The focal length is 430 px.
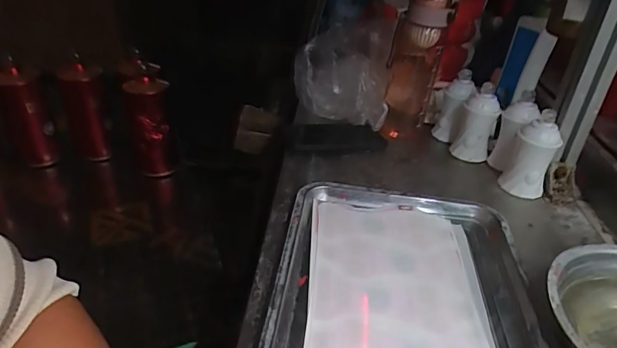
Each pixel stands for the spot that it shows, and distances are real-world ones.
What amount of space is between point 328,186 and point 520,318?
10.18 inches

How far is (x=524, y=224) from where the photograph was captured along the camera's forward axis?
0.551m

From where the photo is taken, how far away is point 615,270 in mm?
441

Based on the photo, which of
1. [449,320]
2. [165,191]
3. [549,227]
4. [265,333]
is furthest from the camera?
[165,191]

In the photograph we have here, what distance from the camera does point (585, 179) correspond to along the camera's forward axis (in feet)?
2.170

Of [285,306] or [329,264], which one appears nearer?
[285,306]

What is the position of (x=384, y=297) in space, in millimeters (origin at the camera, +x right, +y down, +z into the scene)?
(76, 123, 429)

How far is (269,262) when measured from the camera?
17.78 inches

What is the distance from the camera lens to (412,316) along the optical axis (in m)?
0.410

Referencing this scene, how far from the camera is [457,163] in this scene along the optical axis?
69.3 centimetres

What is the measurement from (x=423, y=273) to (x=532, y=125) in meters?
0.279

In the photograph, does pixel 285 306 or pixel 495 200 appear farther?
pixel 495 200

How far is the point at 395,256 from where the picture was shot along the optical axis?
479mm

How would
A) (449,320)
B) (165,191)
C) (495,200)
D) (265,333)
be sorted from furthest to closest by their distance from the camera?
1. (165,191)
2. (495,200)
3. (449,320)
4. (265,333)

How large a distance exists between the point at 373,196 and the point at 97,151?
648mm

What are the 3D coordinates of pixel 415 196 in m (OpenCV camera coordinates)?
(0.138, 0.029, 0.557)

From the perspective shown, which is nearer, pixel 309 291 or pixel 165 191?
pixel 309 291

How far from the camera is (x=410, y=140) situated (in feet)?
2.397

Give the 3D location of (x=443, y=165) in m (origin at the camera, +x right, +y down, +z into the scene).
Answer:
(0.219, -0.014, 0.699)

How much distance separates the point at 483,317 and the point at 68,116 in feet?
2.970

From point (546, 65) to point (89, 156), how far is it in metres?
0.927

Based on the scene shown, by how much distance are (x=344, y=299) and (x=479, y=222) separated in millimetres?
219

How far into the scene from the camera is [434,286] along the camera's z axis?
0.448m
